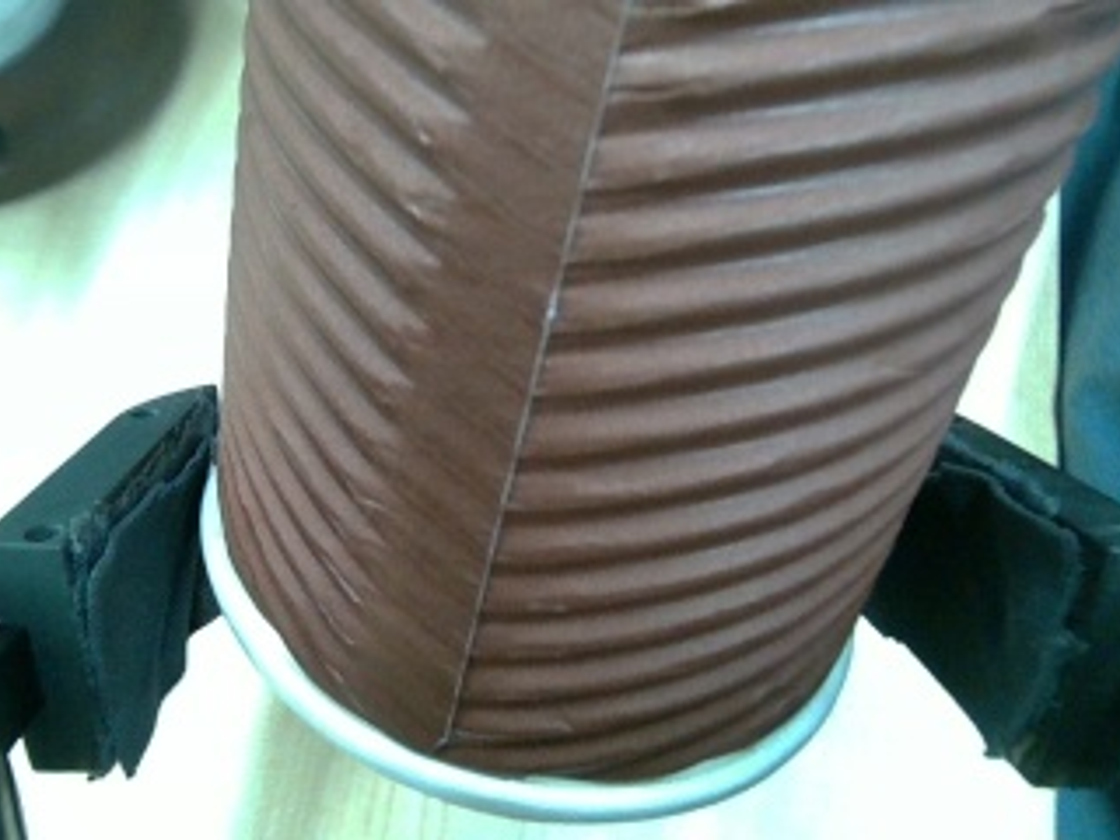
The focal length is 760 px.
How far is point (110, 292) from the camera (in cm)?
16.5
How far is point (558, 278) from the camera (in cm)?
4.8
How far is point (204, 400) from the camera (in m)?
0.092
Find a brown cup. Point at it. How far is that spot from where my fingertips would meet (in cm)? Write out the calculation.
Where the fingertips would meet: at (519, 433), depth ~ 11.2 cm
Brown cup: at (635, 229), depth ~ 4.6 cm
Forward = object depth - fingertip depth = 4.6 - 11.2 = -6.6 cm
Right of the fingertips ~ 0.1 cm
Down from the fingertips ~ -1.4 cm
Total distance = sqrt(forward**2 + right**2 + down**2) = sqrt((-6.6)**2 + 0.1**2 + (-1.4)**2) = 6.7 cm
